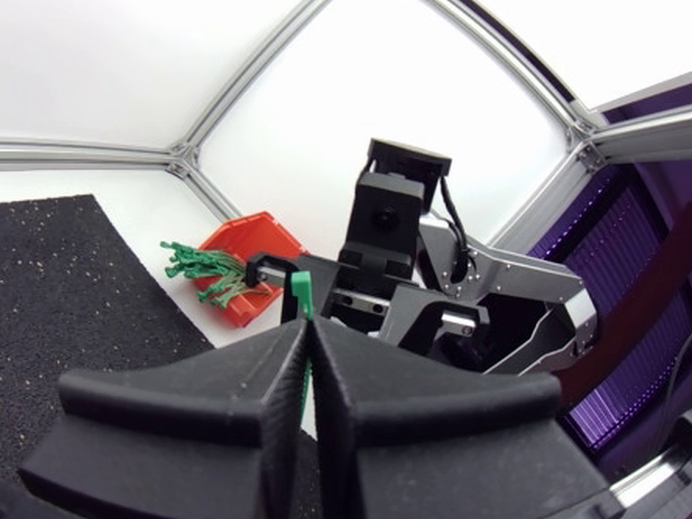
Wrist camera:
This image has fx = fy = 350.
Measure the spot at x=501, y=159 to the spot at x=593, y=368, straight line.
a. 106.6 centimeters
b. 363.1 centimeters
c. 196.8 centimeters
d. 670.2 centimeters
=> c. 196.8 centimeters
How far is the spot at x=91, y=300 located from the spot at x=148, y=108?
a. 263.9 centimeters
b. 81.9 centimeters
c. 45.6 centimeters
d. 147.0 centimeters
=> c. 45.6 centimeters
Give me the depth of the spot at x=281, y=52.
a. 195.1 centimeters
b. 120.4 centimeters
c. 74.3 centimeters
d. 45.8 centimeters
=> c. 74.3 centimeters
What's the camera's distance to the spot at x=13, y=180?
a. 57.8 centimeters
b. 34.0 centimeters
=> b. 34.0 centimeters
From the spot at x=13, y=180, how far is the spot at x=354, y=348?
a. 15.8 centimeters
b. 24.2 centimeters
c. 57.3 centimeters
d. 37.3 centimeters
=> c. 57.3 centimeters
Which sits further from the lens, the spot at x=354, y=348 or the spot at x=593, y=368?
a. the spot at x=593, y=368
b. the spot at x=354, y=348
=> a. the spot at x=593, y=368
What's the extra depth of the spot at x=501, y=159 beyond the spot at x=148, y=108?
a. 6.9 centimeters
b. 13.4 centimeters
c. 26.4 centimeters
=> b. 13.4 centimeters
